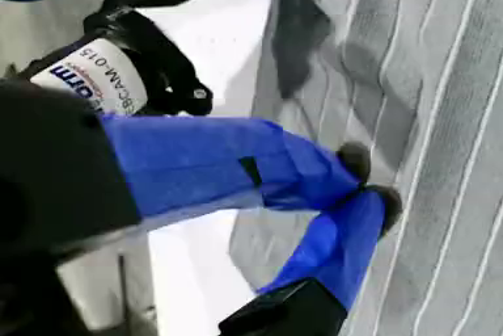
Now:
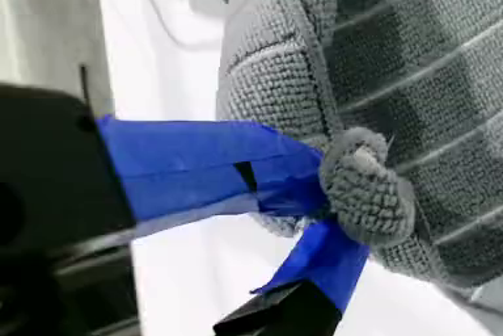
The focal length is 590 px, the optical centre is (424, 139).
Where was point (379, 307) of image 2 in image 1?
out of view
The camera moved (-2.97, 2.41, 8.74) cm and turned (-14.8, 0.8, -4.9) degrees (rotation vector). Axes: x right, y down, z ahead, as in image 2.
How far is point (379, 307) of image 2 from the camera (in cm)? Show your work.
In image 1: out of view, so can't triangulate
Estimated depth ≈ 32.8 cm
